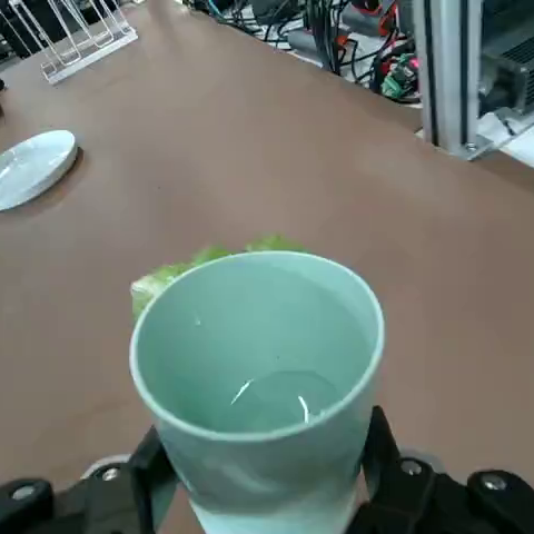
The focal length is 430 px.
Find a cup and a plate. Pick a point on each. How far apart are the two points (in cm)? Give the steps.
Cup: pixel (257, 350), depth ≈ 15.5 cm
Plate: pixel (32, 166), depth ≈ 68.6 cm
Gap in the image plane ≈ 45.6 cm
Depth gap = 68.6 - 15.5 = 53.1 cm
Straight-line distance = √(gap in the image plane² + depth gap²) = √(45.6² + 53.1²) = 70.0 cm
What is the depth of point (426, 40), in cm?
37.2
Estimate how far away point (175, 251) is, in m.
0.466
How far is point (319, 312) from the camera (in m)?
0.139
